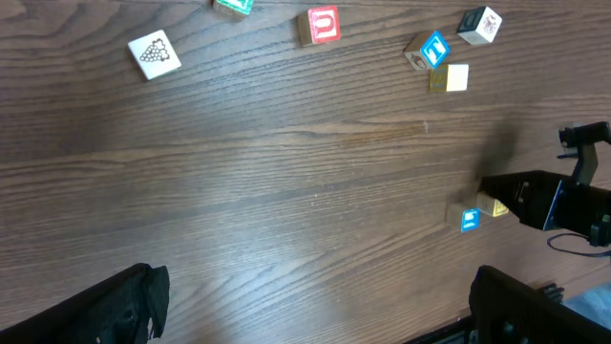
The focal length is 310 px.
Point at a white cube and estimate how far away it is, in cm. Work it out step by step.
Pixel: (480, 24)
Edges: (464, 18), (496, 34)
Size in pixels = sqrt((496 - 464)^2 + (34 - 18)^2) = 36 px
Actual size: about 4.1 cm
Distance = focal length * actual size / size in pixels = 310 * 4.1 / 36 = 35.3 cm
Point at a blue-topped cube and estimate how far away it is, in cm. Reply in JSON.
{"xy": [427, 51], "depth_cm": 33.6}
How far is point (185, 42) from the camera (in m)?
0.280
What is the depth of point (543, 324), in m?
0.066
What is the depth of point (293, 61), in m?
0.320
